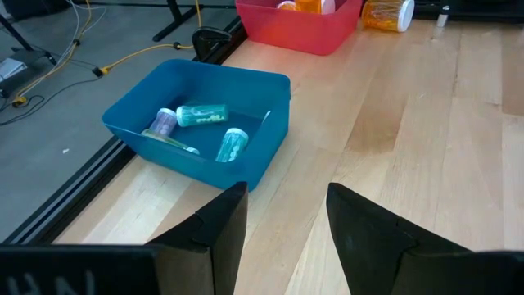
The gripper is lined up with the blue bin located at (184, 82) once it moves 0.121 m to the left and 0.019 m up.
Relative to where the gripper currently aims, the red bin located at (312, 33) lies 0.061 m to the right and 0.085 m up.
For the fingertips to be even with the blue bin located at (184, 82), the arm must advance 0.278 m.
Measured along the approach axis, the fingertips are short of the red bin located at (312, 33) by 0.338 m.
